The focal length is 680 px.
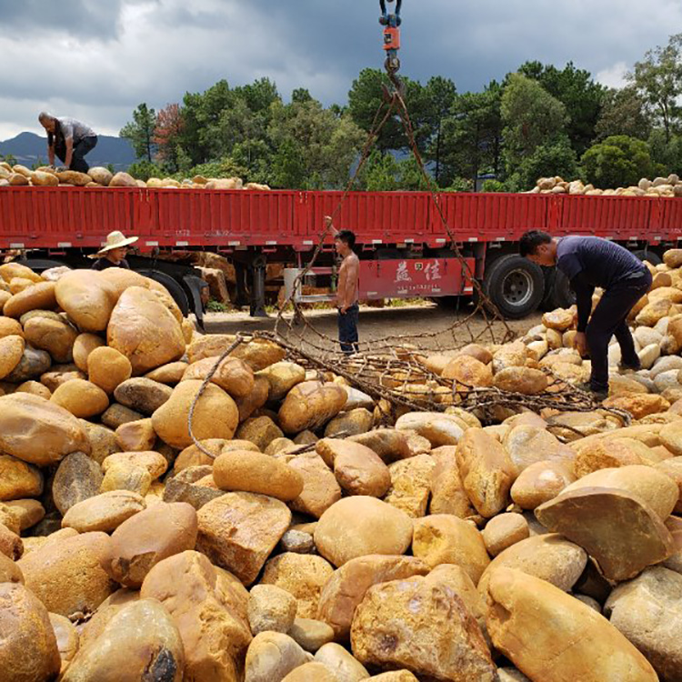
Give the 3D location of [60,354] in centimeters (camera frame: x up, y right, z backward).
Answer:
(-8, -181, -439)

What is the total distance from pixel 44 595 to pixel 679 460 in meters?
2.59

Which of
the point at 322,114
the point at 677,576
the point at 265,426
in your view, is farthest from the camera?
the point at 322,114

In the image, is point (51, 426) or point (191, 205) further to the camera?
point (191, 205)

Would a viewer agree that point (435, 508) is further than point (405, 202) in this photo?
No

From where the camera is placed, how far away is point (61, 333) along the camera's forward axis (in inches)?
171

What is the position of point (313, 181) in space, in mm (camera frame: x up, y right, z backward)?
(7523, -1307, -32156)

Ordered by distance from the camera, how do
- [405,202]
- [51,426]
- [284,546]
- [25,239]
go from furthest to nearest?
[405,202] → [25,239] → [51,426] → [284,546]

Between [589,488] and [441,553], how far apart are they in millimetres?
601

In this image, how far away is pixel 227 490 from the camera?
2896 millimetres

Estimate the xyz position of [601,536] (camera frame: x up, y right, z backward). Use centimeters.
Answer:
(-67, 90, -236)

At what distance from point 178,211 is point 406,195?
3.81m

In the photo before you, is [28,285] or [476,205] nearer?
[28,285]

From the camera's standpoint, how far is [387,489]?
3236mm

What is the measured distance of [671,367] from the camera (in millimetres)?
6051

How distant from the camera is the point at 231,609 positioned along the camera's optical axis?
2.16m

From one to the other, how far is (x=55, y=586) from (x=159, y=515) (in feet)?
1.43

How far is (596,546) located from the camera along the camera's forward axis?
93.5 inches

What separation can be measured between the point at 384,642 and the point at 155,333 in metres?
2.70

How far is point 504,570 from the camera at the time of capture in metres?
2.27

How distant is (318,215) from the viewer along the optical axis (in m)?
11.0

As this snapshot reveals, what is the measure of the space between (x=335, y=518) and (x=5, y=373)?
2.42 m

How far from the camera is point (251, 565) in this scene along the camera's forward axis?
259 centimetres
